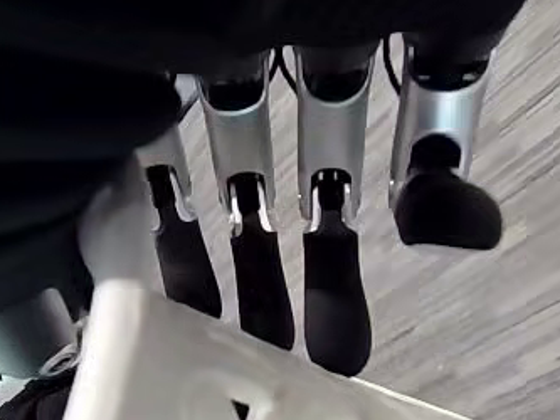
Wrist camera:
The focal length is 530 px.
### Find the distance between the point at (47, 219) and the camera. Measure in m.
approx. 0.072 m

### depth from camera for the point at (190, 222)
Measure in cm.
approx. 14.8 cm

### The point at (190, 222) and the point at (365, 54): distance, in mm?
approx. 62 mm

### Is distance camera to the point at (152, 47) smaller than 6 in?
yes

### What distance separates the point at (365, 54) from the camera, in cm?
approx. 12.2 cm

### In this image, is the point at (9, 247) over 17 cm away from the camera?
no

